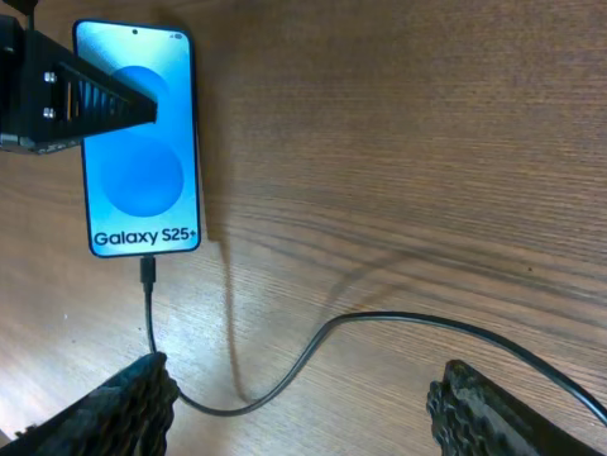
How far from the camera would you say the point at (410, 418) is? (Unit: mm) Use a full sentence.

The distance between the lens and the point at (410, 418) is 238 millimetres.

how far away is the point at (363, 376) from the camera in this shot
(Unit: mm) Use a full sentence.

From the lens, the point at (363, 376) is about 252 millimetres away.

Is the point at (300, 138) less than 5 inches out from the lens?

No.

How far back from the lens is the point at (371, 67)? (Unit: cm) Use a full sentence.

The depth of the point at (371, 67) is 22 centimetres.

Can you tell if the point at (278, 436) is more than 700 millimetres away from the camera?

No.

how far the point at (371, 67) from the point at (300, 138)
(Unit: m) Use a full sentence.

The direct distance between the point at (371, 67) and the point at (300, 138) works out to 0.06 metres.

